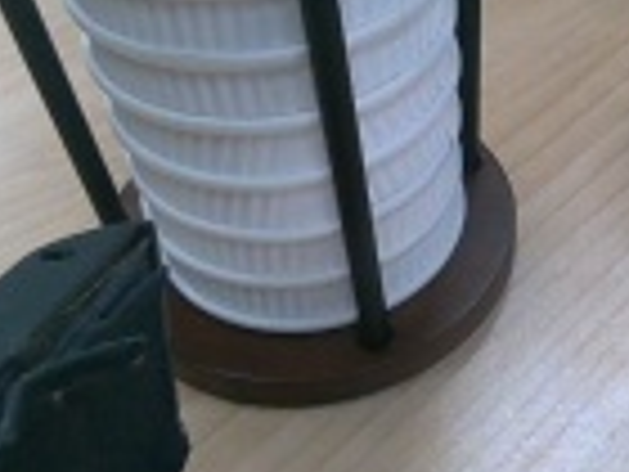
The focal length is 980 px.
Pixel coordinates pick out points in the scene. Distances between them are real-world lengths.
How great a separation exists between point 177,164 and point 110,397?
0.393 ft

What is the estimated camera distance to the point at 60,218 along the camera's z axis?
0.29 meters

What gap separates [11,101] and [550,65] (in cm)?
17.3

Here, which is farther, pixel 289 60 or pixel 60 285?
pixel 289 60

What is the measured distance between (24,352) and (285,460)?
5.81 inches

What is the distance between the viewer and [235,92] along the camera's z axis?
0.19m

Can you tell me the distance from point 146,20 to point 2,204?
0.438ft

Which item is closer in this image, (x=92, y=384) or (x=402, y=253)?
(x=92, y=384)

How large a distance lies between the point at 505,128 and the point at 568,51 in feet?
0.15

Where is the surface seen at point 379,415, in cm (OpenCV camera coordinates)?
(1.6, 4.2, 22.8)

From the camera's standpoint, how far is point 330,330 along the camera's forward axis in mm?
233

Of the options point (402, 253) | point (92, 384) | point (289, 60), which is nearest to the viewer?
point (92, 384)

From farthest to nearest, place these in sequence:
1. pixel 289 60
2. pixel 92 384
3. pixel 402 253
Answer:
pixel 402 253
pixel 289 60
pixel 92 384

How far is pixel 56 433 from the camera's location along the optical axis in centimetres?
8.4

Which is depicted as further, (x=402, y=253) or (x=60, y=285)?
(x=402, y=253)

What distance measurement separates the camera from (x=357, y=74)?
189 mm

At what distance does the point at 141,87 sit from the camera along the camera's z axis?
0.20 m

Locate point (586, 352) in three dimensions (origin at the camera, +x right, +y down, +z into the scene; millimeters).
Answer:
(67, 29, 231)

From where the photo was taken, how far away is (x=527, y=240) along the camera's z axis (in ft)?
0.86

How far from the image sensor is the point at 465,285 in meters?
0.24

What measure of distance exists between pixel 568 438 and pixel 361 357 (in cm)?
5.1

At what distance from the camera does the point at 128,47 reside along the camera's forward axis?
0.19 metres

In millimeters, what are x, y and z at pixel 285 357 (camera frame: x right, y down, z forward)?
(-6, 28, 230)
